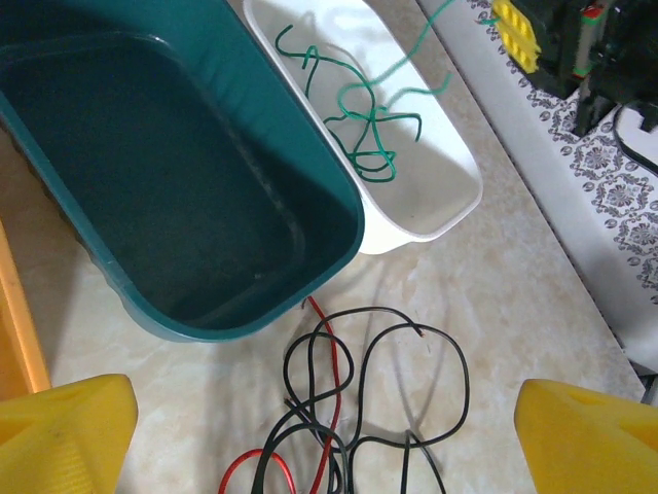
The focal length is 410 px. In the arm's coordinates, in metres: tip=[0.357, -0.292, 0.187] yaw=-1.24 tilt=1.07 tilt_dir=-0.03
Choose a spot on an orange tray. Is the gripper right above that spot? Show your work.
Orange tray: at (22, 342)
Spot straight below the gripper: (156, 438)
Gap right in the image ~ -0.069 m
Gap up in the image ~ 0.027 m
Image right, in the arm's axes = (cos(yaw), sin(yaw)) = (cos(-1.24), sin(-1.24)) = (0.325, -0.946)
Image up, in the arm's axes = (-sin(yaw), cos(yaw)) = (0.946, 0.325)
Move = gap right * image right + gap up * image up = -0.069 * (0.325, -0.946) + 0.027 * (0.946, 0.325) = (0.003, 0.074) m
Goal = tip + move = (0.357, -0.292) + (0.003, 0.074) = (0.360, -0.218) m
Distance to move = sqrt(0.003**2 + 0.074**2) = 0.074 m
Lined up (within 0.02 m)? 0.074 >= 0.02, so no
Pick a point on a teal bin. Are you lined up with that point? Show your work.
Teal bin: at (213, 206)
Spot straight below the gripper: (156, 438)
Gap right in the image ~ 0.008 m
Gap up in the image ~ 0.150 m
Image right, in the arm's axes = (cos(yaw), sin(yaw)) = (cos(-1.24), sin(-1.24)) = (0.325, -0.946)
Image up, in the arm's axes = (-sin(yaw), cos(yaw)) = (0.946, 0.325)
Move = gap right * image right + gap up * image up = 0.008 * (0.325, -0.946) + 0.150 * (0.946, 0.325) = (0.144, 0.041) m
Goal = tip + move = (0.357, -0.292) + (0.144, 0.041) = (0.501, -0.251) m
Distance to move = sqrt(0.144**2 + 0.041**2) = 0.150 m
Lined up (within 0.02 m)? 0.150 >= 0.02, so no
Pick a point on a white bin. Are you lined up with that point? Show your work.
White bin: at (435, 189)
Spot straight below the gripper: (156, 438)
Gap right in the image ~ 0.215 m
Gap up in the image ~ 0.234 m
Image right, in the arm's axes = (cos(yaw), sin(yaw)) = (cos(-1.24), sin(-1.24)) = (0.325, -0.946)
Image up, in the arm's axes = (-sin(yaw), cos(yaw)) = (0.946, 0.325)
Move = gap right * image right + gap up * image up = 0.215 * (0.325, -0.946) + 0.234 * (0.946, 0.325) = (0.291, -0.127) m
Goal = tip + move = (0.357, -0.292) + (0.291, -0.127) = (0.648, -0.419) m
Distance to move = sqrt(0.291**2 + (-0.127)**2) = 0.318 m
Lined up (within 0.02 m)? 0.318 >= 0.02, so no
